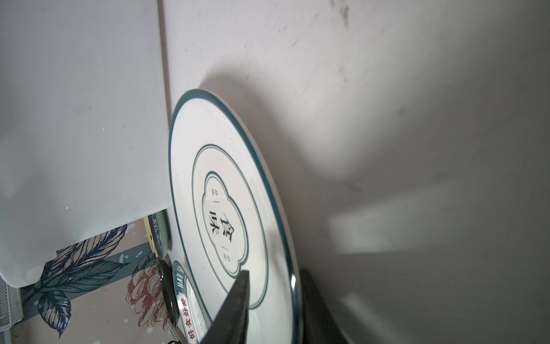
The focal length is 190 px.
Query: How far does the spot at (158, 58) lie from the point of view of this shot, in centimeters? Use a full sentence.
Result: The picture puts the spot at (158, 58) at a depth of 19.6 centimeters.
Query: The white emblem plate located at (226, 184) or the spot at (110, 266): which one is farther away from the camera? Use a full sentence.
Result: Measured from the camera, the farther of the white emblem plate located at (226, 184) and the spot at (110, 266) is the spot at (110, 266).
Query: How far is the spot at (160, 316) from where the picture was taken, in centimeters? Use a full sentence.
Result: The spot at (160, 316) is at a depth of 71.3 centimeters.
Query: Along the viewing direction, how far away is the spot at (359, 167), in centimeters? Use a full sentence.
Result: From the look of it, the spot at (359, 167) is 6.4 centimeters from the camera.
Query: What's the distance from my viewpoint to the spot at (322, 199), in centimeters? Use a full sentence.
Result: The estimated depth of the spot at (322, 199) from the camera is 7.8 centimeters.
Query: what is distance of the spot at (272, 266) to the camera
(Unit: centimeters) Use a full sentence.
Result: The z-distance from the camera to the spot at (272, 266) is 10.5 centimeters.
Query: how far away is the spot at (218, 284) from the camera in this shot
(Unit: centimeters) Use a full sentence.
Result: The distance between the camera and the spot at (218, 284) comes out to 18.4 centimeters.
